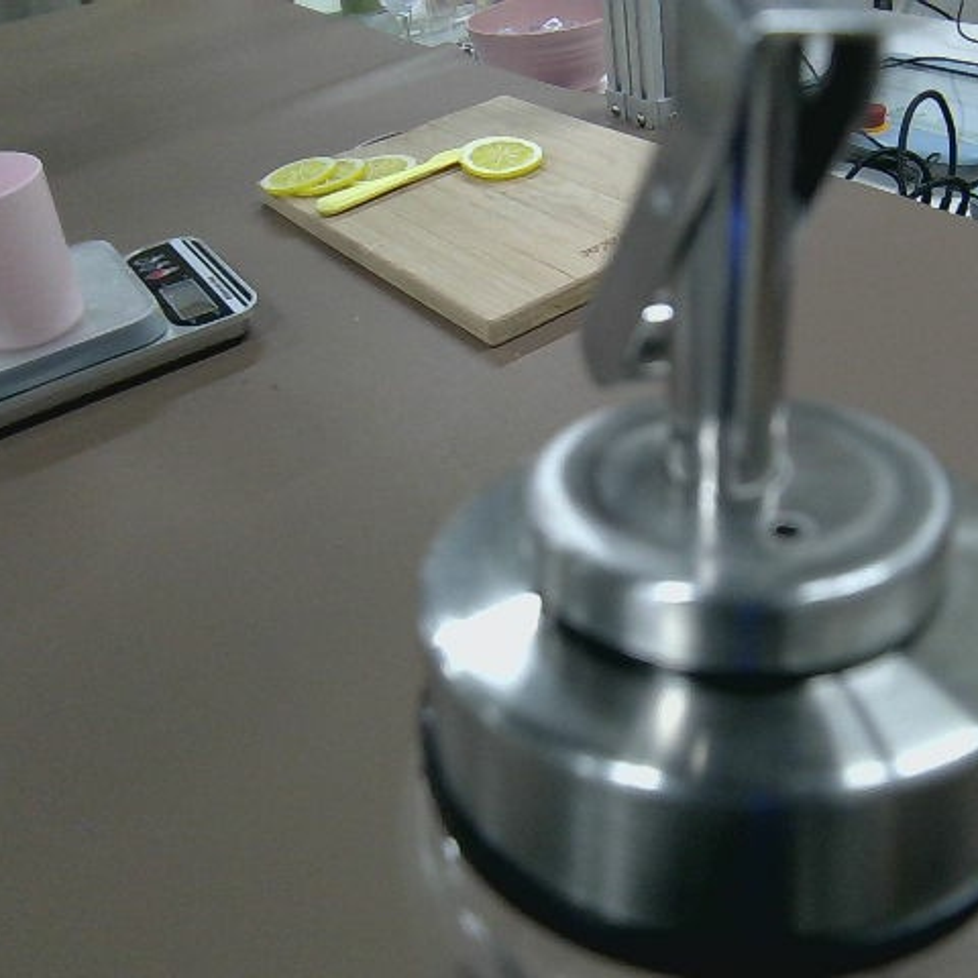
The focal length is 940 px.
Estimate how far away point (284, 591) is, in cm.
39.1
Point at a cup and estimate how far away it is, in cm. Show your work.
Pixel: (17, 296)
Opposite edges: (17, 153), (17, 347)
Size in pixels = 347 - 153 = 194 px
True size: about 10.2 cm
Depth = focal length * true size / size in pixels = 940 * 10.2 / 194 = 49.4 cm
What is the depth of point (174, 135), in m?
0.897
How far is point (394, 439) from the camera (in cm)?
46.9
